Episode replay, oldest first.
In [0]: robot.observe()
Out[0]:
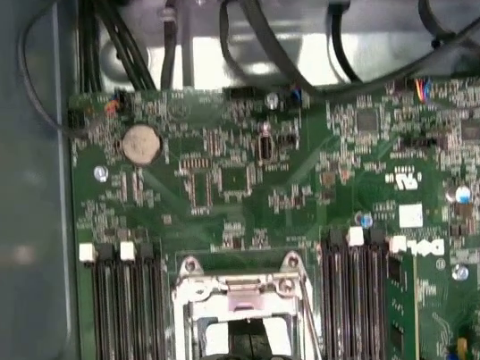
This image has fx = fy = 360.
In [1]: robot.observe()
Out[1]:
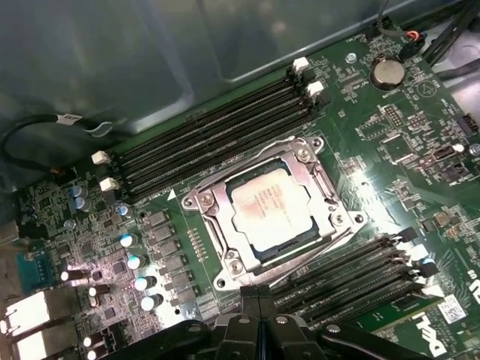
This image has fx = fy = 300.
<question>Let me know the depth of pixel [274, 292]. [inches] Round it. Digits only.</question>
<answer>7</answer>
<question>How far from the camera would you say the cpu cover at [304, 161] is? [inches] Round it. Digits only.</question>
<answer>8</answer>
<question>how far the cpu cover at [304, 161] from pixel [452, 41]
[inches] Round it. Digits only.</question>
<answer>6</answer>
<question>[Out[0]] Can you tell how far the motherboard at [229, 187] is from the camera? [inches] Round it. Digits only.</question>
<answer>8</answer>
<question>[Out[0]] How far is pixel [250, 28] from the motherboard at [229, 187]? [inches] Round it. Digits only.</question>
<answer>4</answer>
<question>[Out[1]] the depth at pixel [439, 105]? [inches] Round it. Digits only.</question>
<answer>8</answer>
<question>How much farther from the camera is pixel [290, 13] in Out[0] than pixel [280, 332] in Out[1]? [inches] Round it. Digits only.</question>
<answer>4</answer>
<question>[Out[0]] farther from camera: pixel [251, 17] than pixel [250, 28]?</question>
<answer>no</answer>
